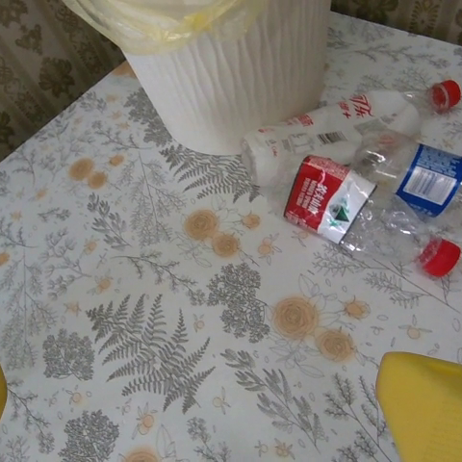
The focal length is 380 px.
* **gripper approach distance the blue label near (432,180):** 24 cm
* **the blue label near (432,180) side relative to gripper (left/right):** right
